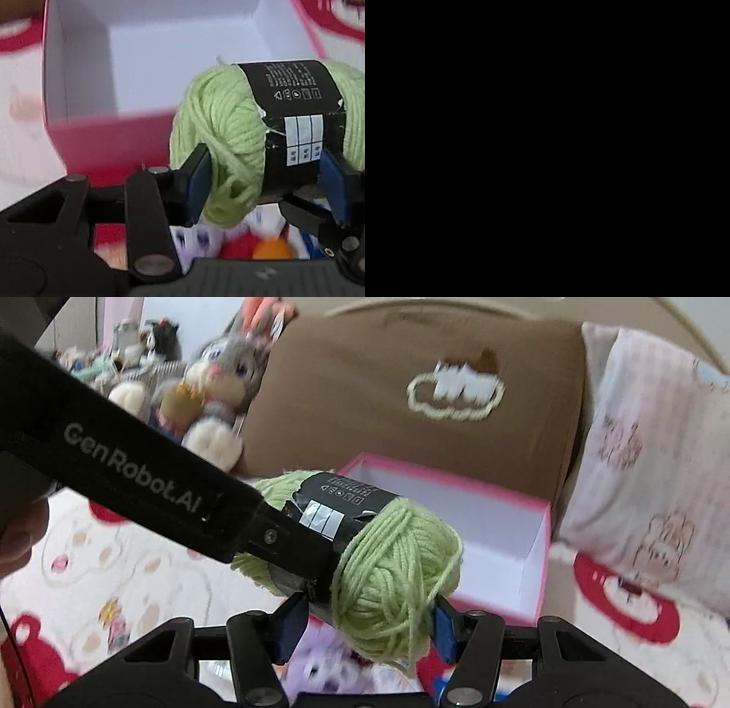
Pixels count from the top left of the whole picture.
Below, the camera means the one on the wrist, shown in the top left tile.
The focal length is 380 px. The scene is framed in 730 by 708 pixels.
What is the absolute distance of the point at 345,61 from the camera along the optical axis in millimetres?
511

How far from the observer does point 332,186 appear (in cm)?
12.2

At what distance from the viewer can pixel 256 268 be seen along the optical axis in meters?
0.07

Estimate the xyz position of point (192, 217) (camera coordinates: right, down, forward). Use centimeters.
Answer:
(0.2, 2.0, 11.2)

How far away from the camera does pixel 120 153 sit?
0.38 m

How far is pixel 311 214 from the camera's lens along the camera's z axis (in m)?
0.16

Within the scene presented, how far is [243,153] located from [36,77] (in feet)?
1.28

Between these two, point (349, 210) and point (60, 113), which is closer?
point (349, 210)

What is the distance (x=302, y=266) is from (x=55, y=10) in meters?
0.44

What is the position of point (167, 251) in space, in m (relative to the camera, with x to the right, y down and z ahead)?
(-0.004, 0.020, 0.074)

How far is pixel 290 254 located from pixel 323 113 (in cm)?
25.5

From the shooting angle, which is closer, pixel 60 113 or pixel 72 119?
pixel 60 113

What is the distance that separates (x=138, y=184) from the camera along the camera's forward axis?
10.2 centimetres

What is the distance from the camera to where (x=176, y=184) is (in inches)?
4.51

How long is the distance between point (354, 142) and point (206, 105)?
0.208 feet

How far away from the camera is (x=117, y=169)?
1.366 feet

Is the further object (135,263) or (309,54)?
(309,54)
